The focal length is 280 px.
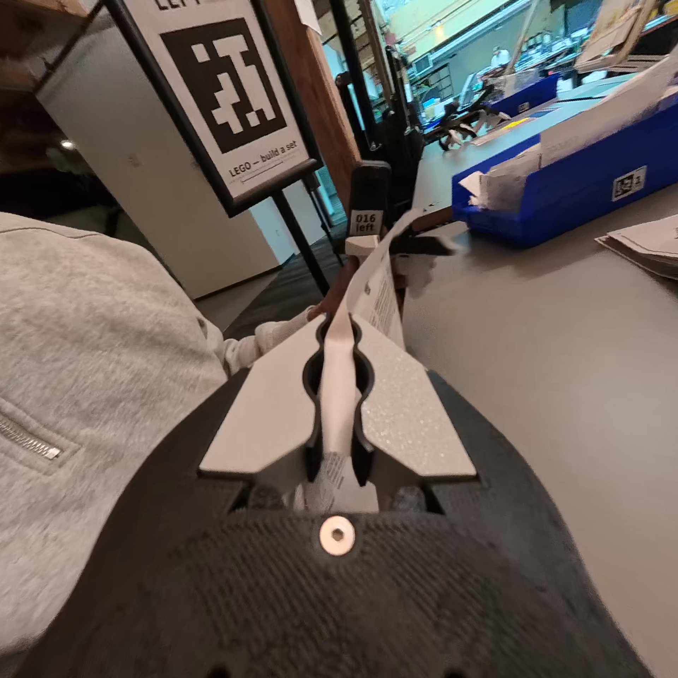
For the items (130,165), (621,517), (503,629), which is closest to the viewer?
(503,629)

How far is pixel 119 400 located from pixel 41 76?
18.217ft

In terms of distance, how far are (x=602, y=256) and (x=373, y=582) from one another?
0.440 meters

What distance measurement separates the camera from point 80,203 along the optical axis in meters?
4.550

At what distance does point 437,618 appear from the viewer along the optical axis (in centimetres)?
4.1

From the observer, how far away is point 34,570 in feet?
0.532

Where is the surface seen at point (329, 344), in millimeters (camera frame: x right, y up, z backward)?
(-4, -2, -114)

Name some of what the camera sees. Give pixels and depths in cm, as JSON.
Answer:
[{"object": "table", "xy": [531, 367], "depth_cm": 25.4}, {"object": "blue bin", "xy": [550, 205], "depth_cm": 37.9}, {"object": "framed marker sign", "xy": [227, 91], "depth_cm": 46.4}]

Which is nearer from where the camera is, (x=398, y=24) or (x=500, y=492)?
(x=500, y=492)

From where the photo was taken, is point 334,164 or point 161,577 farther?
point 334,164

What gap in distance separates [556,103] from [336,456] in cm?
173.7

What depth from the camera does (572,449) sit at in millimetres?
190

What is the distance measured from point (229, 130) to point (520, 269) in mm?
508

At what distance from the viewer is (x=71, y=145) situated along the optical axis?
4.148 m

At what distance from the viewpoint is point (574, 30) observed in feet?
13.117

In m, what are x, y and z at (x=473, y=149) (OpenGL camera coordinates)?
(0.543, 0.767, -1.150)

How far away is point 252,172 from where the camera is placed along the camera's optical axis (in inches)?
20.27

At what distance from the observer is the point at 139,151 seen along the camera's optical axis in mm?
3653
